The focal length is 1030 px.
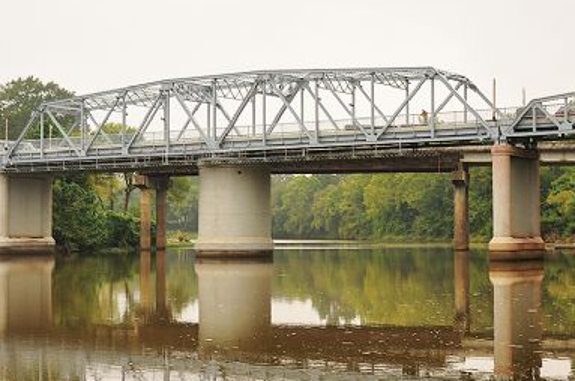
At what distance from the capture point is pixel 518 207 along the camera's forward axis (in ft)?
207

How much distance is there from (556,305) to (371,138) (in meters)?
36.6

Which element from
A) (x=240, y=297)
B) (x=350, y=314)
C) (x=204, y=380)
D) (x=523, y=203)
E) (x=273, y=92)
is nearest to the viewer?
(x=204, y=380)

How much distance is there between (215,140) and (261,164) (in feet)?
13.4

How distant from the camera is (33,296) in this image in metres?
39.3

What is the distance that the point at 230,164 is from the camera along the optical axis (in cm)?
7533

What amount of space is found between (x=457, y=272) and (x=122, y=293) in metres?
21.0

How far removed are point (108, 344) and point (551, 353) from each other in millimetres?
10011

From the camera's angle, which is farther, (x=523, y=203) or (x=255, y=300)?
(x=523, y=203)

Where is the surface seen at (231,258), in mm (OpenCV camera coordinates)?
(-3978, 4892, 73529)

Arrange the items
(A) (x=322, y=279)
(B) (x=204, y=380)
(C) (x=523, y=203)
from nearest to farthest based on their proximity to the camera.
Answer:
(B) (x=204, y=380)
(A) (x=322, y=279)
(C) (x=523, y=203)

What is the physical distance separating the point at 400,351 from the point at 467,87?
159 feet

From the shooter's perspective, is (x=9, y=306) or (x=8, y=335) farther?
(x=9, y=306)

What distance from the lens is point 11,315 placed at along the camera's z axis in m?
31.1

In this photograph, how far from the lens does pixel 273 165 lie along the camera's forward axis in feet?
249

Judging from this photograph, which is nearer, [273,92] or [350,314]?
[350,314]

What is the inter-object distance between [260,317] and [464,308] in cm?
684

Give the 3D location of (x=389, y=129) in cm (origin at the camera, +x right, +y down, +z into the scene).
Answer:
(699, -416, 7034)

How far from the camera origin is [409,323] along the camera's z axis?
94.3 ft

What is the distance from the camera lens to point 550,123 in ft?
200

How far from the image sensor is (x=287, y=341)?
24287mm

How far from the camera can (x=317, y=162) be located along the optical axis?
74517 mm

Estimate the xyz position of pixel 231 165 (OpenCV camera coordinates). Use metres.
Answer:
(-4.07, -1.82, 75.27)
